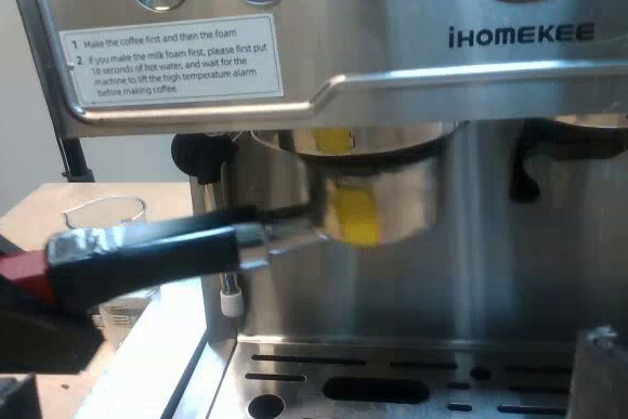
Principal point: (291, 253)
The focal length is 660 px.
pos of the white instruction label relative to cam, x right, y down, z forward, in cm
(-2.1, -6.1, 20.7)
